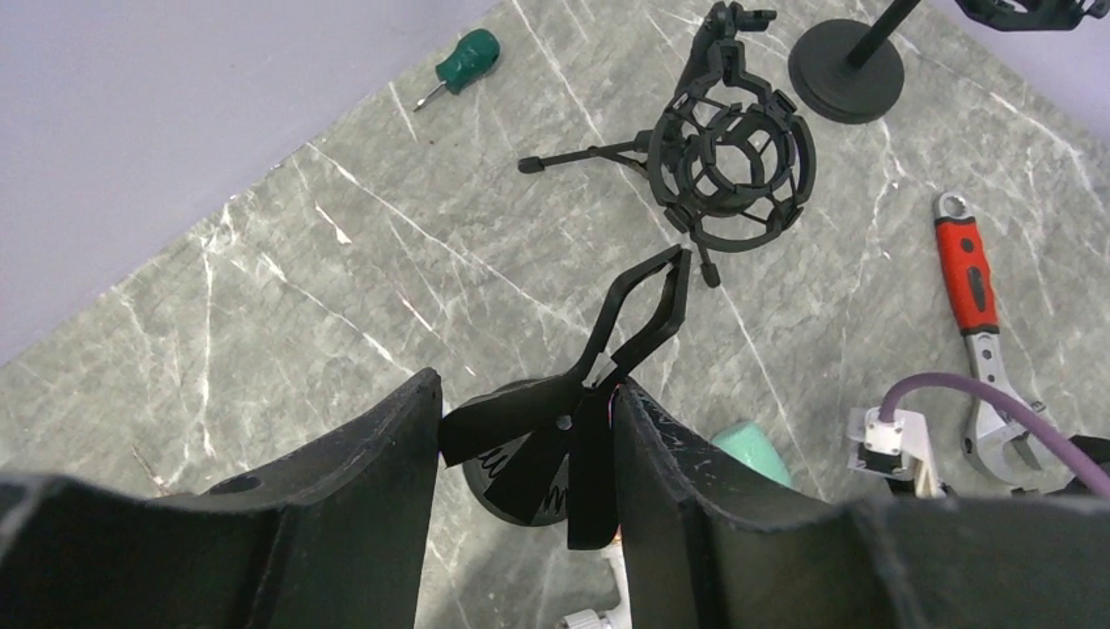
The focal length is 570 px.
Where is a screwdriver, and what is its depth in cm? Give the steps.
Position in the image: (471, 59)
Opposite edges: (418, 111), (493, 36)
Apparent span = √((493 - 418)² + (111 - 36)²) = 106 px
Real span ≈ 9.3 cm
Distance from the camera = focal length × real span / apparent span = 570 × 9.3 / 106 = 50.0 cm
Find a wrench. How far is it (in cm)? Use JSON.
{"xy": [992, 431], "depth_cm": 45.2}
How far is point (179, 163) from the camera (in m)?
0.417
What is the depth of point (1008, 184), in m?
0.529
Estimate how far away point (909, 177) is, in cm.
52.3
